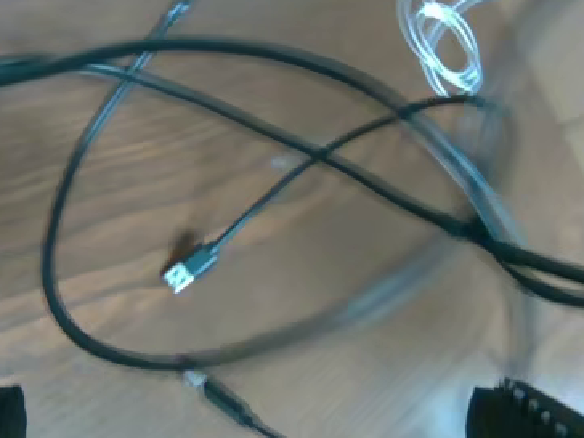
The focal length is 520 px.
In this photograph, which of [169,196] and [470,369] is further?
[470,369]

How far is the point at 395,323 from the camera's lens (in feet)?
1.342

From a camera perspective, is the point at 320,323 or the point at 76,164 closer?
the point at 76,164

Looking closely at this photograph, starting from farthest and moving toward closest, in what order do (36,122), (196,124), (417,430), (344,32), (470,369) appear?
(344,32) → (470,369) → (417,430) → (196,124) → (36,122)

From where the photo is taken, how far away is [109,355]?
0.847 ft

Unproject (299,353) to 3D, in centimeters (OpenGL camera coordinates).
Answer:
(0.4, -8.7, -33.8)

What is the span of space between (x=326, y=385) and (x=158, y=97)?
218 mm

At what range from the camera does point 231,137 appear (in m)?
0.361

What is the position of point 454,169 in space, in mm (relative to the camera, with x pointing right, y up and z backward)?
(164, 50, -544)

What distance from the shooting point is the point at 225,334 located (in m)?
0.307

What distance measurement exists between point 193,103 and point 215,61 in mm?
46

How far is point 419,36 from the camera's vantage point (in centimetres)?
58.9

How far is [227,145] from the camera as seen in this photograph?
1.167 feet

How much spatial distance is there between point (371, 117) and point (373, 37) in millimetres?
101

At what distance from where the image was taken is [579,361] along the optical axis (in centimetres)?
58.5

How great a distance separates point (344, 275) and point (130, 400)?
0.606 feet

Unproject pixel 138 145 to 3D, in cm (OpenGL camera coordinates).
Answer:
(-9.3, 4.5, -31.0)

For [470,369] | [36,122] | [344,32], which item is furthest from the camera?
[344,32]

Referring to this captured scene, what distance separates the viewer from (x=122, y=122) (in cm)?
30.8

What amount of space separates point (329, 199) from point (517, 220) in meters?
0.290

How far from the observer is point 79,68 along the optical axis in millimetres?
300

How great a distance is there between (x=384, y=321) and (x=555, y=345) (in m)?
0.266

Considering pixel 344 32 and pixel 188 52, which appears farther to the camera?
pixel 344 32
